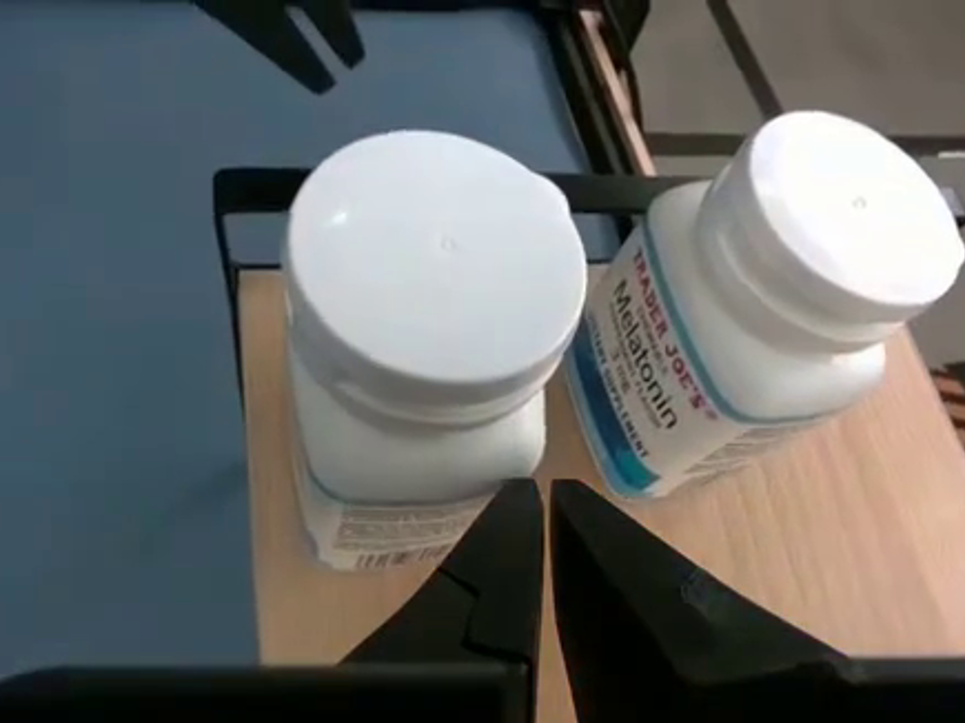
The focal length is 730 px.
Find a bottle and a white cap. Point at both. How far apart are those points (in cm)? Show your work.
Bottle: at (788, 256), depth ≈ 10.9 cm
White cap: at (433, 251), depth ≈ 9.0 cm
Offset in the image plane ≈ 5.2 cm
Depth offset = 10.9 − 9.0 = 1.9 cm
Total distance = √(offset in the image plane² + depth offset²) = √(5.2² + 1.9²) = 5.5 cm
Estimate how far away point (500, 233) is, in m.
0.094
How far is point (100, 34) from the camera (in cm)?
38.7
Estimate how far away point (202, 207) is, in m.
0.357
